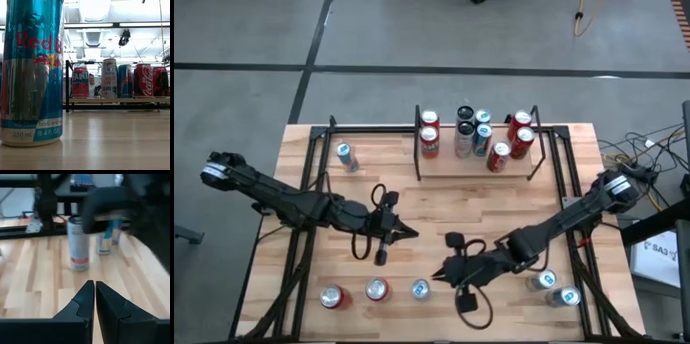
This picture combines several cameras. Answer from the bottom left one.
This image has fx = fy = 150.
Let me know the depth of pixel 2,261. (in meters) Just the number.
0.493
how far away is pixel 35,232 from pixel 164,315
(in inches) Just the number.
20.1
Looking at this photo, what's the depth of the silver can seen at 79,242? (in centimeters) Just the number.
39.3
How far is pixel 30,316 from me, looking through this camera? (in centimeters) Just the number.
34.5
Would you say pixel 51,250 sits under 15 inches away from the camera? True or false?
false
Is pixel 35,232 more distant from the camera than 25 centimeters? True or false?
true
